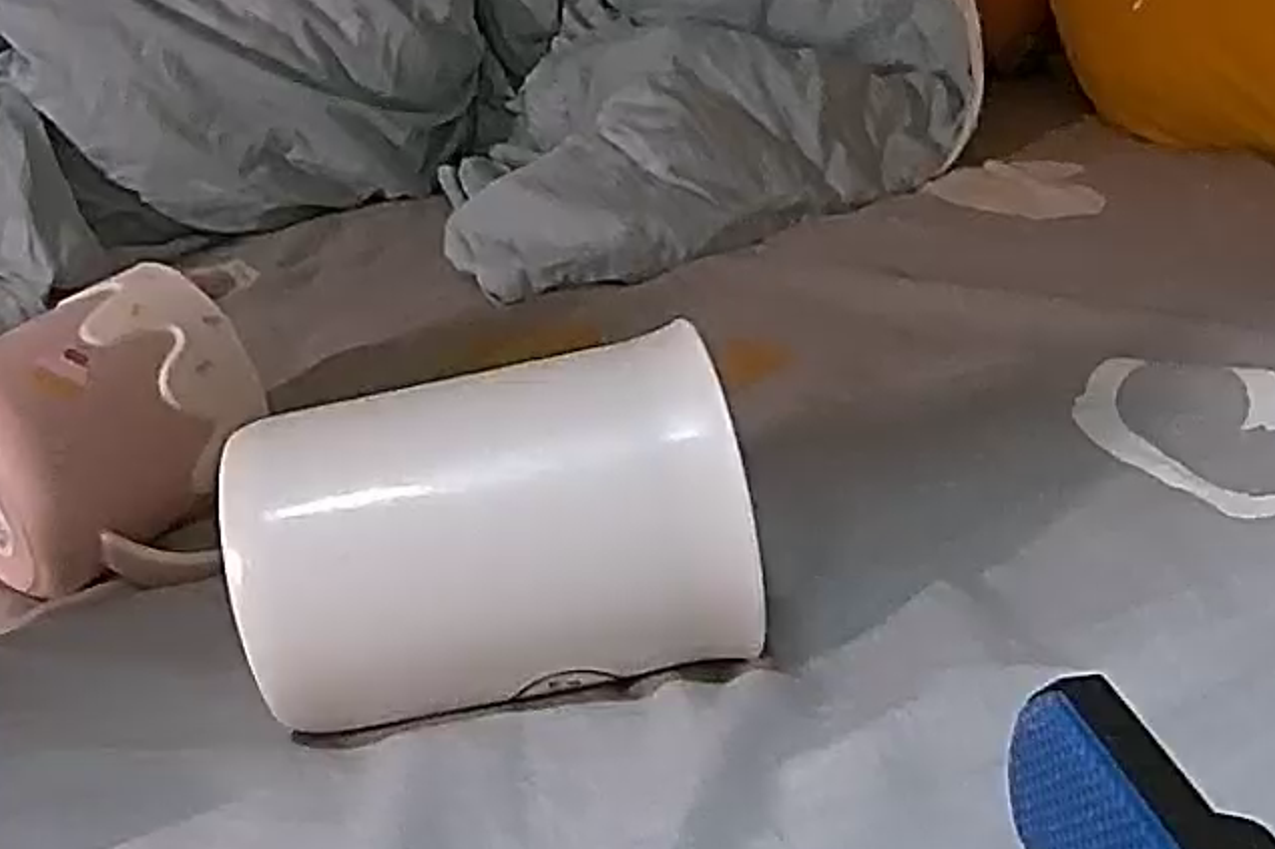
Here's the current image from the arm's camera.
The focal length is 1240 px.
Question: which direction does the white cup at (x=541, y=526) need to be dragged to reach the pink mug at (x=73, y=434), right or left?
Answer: left

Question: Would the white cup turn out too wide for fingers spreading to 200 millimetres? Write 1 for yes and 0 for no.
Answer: 0

